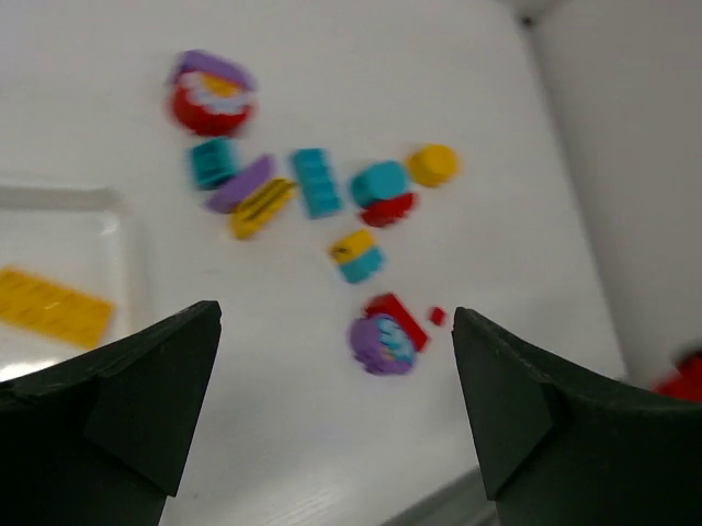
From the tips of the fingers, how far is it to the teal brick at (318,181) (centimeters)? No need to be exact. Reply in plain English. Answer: The teal brick at (318,181) is 27 centimeters away.
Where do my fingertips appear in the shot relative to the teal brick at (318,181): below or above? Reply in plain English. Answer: In the shot, the fingertips are below the teal brick at (318,181).
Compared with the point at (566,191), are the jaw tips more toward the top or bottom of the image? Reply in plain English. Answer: The jaw tips are closer to the bottom edge than the point at (566,191).
